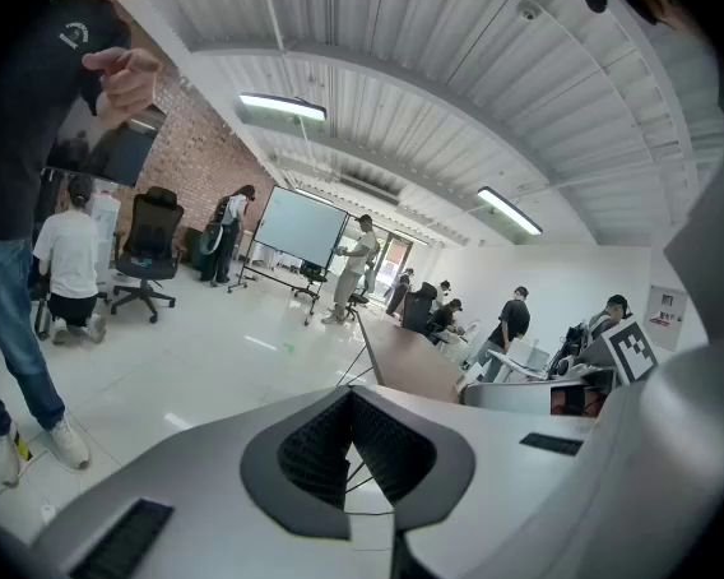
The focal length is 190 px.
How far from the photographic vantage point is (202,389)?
943 millimetres

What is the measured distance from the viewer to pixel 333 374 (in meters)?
1.847

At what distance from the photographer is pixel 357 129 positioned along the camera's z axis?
96.62 inches

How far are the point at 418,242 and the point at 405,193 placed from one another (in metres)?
1.607

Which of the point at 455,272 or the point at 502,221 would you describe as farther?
the point at 455,272

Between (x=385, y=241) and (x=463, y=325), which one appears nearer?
(x=463, y=325)

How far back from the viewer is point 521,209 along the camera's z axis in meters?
2.665

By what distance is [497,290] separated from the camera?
12.329ft

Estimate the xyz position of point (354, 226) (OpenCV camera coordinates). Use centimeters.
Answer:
(-22.5, -211.1, 622.9)

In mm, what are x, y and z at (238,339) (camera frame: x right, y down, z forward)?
(-1211, 506, 1669)

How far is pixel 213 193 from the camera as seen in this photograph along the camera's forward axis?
2.766 m

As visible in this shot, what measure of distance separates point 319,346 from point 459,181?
340.4cm

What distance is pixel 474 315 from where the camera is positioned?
13.578ft

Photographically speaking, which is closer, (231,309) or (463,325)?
(231,309)

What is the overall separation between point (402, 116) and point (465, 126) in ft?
2.594

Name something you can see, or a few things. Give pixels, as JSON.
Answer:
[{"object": "whiteboard", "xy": [301, 227]}]

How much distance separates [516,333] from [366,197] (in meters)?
4.339

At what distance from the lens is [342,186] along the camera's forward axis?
4.345 meters
